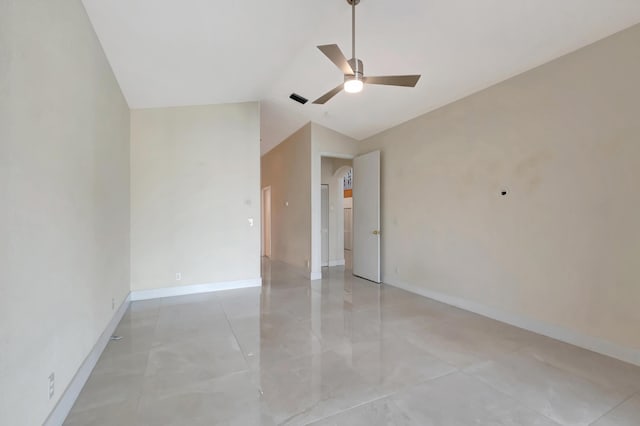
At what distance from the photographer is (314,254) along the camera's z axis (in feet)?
19.3

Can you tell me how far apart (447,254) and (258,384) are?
10.3ft

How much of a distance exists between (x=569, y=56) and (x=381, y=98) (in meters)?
2.13

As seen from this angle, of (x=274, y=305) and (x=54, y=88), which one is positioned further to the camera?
(x=274, y=305)

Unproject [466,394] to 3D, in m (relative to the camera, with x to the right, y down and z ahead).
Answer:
(1.07, 1.33, 2.18)

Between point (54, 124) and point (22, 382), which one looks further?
point (54, 124)

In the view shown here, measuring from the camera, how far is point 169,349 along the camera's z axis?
293 centimetres

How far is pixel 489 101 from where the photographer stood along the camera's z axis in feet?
12.1

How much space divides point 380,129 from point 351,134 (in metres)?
0.70

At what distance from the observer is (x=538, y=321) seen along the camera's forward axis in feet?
10.7

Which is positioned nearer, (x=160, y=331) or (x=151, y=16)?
(x=151, y=16)

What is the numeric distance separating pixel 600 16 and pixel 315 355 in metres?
3.84

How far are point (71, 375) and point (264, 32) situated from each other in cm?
340

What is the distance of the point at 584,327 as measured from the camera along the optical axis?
2896 millimetres

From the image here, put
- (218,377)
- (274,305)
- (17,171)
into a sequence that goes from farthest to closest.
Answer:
(274,305) → (218,377) → (17,171)

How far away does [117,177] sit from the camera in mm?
3646

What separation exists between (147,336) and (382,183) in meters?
4.31

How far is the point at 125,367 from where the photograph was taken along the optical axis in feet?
8.45

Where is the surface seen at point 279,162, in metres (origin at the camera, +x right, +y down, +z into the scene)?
(-1.04, -1.30, 7.63)

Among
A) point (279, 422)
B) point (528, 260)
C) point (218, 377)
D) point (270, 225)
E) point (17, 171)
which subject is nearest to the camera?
point (17, 171)

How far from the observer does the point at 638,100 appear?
2.53 m

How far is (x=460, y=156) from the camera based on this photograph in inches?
162

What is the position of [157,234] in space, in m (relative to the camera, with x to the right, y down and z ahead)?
(-2.54, 0.34, 4.64)
